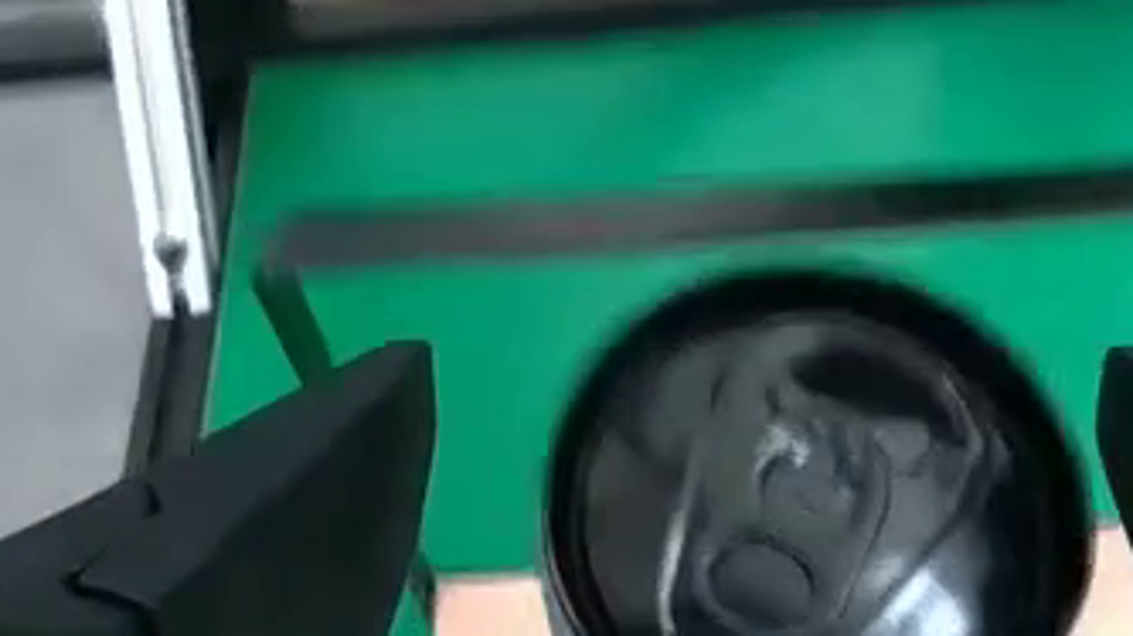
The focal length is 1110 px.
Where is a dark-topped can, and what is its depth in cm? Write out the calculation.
Position in the image: (811, 505)
Edges: (546, 533), (1087, 533)
Size in pixels = 1087 − 546 = 541 px
True size ≈ 5.4 cm
Distance = focal length × true size ÷ size in pixels = 1110 × 5.4 ÷ 541 = 11.1 cm
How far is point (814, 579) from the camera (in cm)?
10.7
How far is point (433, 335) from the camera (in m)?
0.355
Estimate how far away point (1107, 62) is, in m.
0.428
